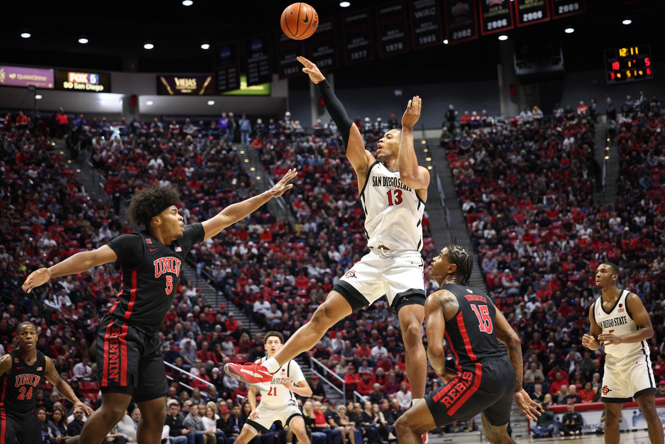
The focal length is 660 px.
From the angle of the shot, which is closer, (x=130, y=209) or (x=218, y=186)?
(x=130, y=209)

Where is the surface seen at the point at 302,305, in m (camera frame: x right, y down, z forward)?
(-0.83, 2.32, 18.44)

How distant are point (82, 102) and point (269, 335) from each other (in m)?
28.7

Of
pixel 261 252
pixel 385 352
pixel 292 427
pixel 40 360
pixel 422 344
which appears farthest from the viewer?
pixel 261 252

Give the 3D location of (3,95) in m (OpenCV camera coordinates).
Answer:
(-16.03, -6.16, 32.16)

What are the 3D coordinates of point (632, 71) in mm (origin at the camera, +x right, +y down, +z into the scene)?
(11649, -5834, 25594)

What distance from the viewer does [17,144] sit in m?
23.0

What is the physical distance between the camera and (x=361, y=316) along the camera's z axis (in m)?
19.2

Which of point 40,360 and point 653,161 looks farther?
point 653,161

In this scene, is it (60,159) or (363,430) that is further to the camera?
(60,159)

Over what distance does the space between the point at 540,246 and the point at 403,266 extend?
16.8 metres

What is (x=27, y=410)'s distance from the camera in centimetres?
729

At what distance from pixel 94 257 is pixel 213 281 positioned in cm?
1542

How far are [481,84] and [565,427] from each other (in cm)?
2458

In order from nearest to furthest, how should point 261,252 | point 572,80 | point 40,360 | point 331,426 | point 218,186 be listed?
1. point 40,360
2. point 331,426
3. point 261,252
4. point 218,186
5. point 572,80

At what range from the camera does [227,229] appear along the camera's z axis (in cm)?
2217

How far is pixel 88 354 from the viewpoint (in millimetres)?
14188

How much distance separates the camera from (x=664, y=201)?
22047 millimetres

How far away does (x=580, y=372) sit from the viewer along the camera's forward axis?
52.5 feet

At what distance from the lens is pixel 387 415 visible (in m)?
14.5

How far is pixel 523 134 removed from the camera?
27.3 meters

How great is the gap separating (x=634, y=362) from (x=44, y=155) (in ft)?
68.5

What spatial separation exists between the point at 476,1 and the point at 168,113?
2013 centimetres
